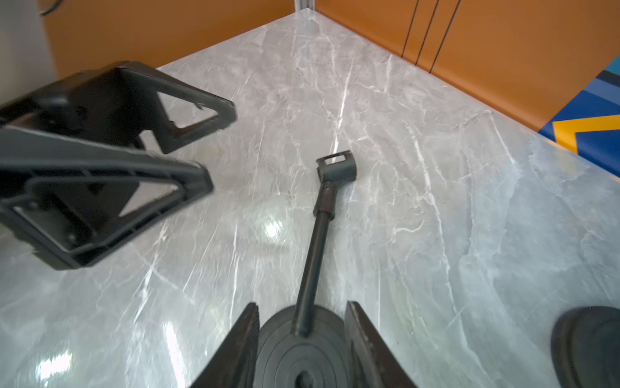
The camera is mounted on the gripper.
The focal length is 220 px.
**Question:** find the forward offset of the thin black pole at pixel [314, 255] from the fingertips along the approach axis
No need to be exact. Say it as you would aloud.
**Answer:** Eleven centimetres

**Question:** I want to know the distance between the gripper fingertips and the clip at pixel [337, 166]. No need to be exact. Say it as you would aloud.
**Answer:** Twenty centimetres

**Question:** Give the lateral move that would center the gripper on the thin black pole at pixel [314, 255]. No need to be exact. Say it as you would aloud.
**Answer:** Right one centimetre

